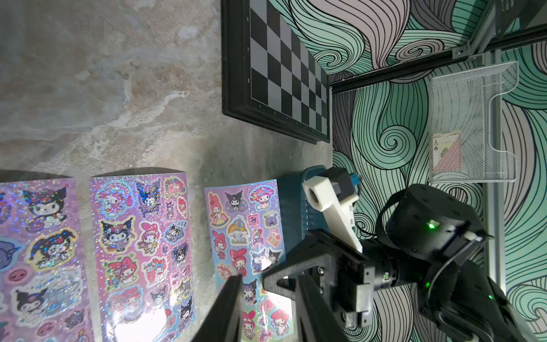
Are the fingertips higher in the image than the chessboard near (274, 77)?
no

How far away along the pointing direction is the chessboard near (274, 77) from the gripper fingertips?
about 29.0 centimetres

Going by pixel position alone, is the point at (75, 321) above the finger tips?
no

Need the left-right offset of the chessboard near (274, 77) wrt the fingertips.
right by 0.8 centimetres

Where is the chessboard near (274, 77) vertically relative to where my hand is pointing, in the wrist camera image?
up by 7.8 centimetres

